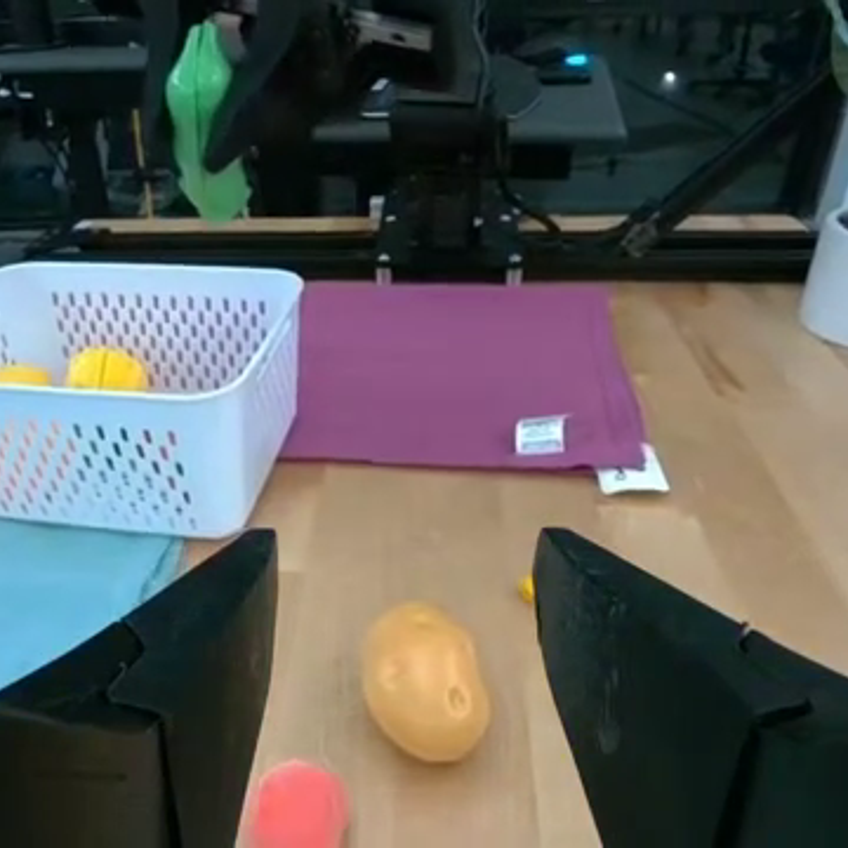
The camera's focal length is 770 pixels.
To aim directly at the potato at <420, 672>, the end effector must shift, in its own camera frame, down.
Along the gripper's pointing direction, the potato at <420, 672> lies ahead of the fingertips by 11.5 centimeters.
Aligning the TCP with the potato at <420, 672> requires a shift to the right.
